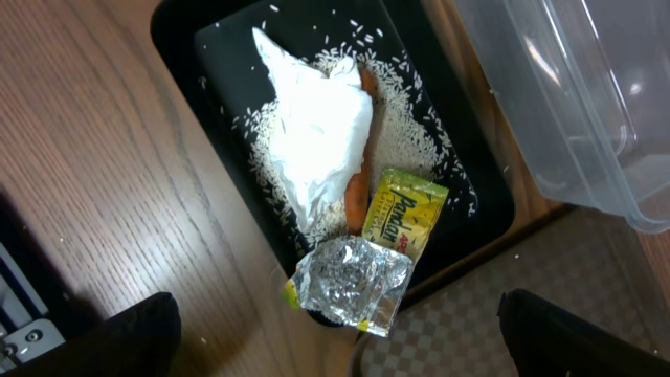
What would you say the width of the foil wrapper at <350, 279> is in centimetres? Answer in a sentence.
I'd say 8.0 cm.
